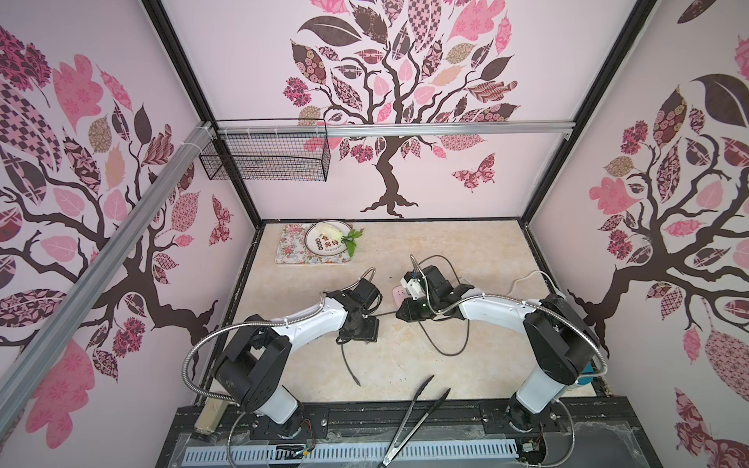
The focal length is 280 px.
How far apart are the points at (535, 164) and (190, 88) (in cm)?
119.2
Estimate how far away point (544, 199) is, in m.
1.157
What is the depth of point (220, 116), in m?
0.912
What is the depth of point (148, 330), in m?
0.689
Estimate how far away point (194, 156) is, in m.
0.812
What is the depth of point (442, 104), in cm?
90.8
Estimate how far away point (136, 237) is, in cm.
61.3
